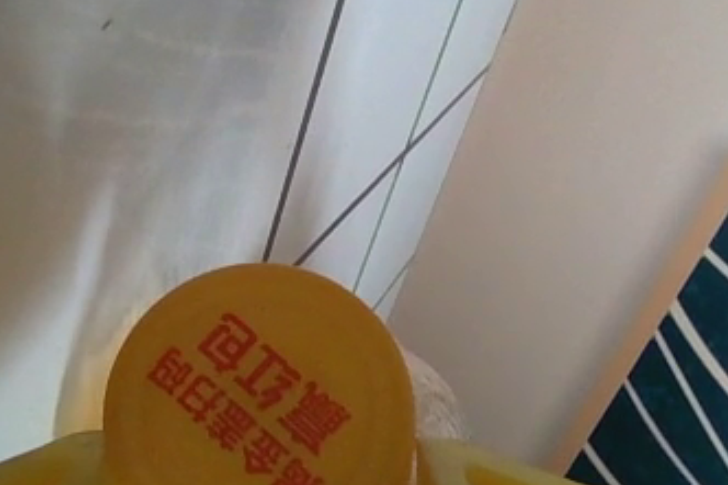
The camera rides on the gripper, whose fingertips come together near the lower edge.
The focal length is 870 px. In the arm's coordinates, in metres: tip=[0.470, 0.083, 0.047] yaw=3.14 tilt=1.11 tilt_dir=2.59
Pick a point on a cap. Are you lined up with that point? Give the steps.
Cap: pixel (255, 433)
Where the gripper would land if lowered vertically: (13, 330)
Gap right in the image ≈ 0.001 m
Gap up in the image ≈ 0.010 m, after correcting for the viewing angle (in raw pixels, the point is below the landing spot)
Image right, in the arm's axes = (cos(yaw), sin(yaw)) = (cos(3.14), sin(3.14)) = (-1.000, 0.002)
Image up, in the arm's axes = (-sin(yaw), cos(yaw)) = (-0.002, -1.000)
Move = gap right * image right + gap up * image up = 0.001 * (-1.000, 0.002) + 0.010 * (-0.002, -1.000) = (-0.001, -0.010) m
New position = tip + move = (0.470, 0.083) + (-0.001, -0.010) = (0.469, 0.073) m
Length of the move = sqrt((-0.001)^2 + (-0.010)^2) = 0.010 m
Lined up (within 0.02 m)? 0.010 < 0.02, so yes
